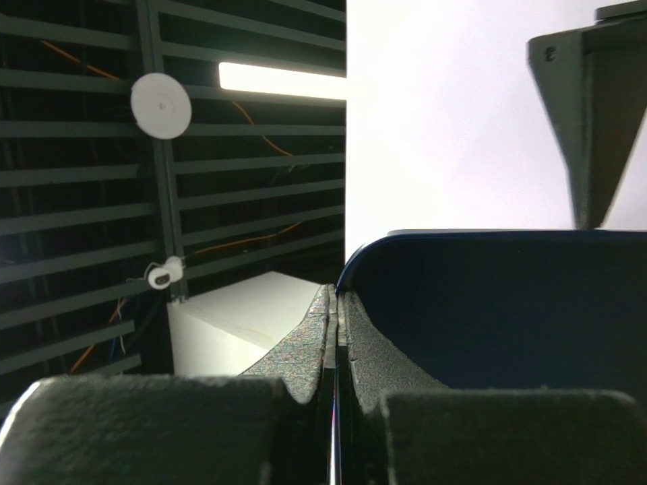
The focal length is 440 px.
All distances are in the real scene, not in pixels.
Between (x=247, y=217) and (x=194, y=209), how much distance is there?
11.03 inches

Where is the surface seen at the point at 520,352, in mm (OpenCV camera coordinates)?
(68, 38, 148)

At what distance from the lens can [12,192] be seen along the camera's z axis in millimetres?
1536

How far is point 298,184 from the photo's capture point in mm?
2376

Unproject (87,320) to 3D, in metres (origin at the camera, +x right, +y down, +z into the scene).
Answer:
(-0.926, 0.306, 1.741)

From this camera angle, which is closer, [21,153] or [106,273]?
[21,153]

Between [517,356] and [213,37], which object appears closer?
[517,356]

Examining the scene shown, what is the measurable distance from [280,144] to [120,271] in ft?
3.25

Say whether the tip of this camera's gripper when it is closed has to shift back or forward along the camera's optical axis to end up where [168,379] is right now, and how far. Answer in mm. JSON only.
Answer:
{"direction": "back", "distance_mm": 115}

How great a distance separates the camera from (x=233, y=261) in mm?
2130

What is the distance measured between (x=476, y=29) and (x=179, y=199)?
1.51 meters

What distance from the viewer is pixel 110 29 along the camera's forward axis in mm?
1624

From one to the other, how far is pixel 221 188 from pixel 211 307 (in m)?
0.56

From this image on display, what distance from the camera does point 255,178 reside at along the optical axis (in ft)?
7.20

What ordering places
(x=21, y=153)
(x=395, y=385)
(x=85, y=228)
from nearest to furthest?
(x=395, y=385) < (x=21, y=153) < (x=85, y=228)

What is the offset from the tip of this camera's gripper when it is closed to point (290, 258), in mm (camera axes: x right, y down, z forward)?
(-180, 66, 2228)

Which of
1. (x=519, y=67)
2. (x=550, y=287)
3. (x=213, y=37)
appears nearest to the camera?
(x=550, y=287)

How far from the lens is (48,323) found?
64.89 inches

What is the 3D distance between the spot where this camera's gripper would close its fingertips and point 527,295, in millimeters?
63

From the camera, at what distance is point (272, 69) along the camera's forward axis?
2.14 meters

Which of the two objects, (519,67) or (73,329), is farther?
(73,329)

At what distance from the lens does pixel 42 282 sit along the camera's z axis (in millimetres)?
1631

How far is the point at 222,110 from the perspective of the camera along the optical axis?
2031mm

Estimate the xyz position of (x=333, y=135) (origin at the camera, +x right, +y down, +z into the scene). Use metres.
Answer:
(0.058, -0.614, 2.510)

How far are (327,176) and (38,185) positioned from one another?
1.40 m

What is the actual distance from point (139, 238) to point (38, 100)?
60.7 cm

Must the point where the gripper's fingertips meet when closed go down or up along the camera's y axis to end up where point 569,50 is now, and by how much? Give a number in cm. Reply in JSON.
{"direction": "up", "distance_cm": 8.9}
